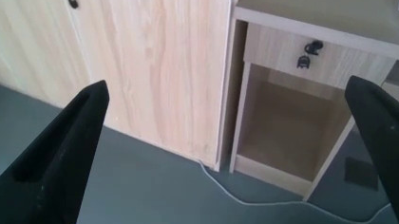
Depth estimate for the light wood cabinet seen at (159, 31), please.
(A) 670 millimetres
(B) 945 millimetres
(A)

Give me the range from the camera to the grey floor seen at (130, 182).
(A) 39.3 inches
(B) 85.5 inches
(A)

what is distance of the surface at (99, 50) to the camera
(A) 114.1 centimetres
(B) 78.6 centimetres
(B)

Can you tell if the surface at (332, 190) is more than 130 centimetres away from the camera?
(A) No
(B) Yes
(A)

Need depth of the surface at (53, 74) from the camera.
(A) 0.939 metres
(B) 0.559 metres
(A)

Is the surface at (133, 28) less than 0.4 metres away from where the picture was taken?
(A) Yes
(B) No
(B)

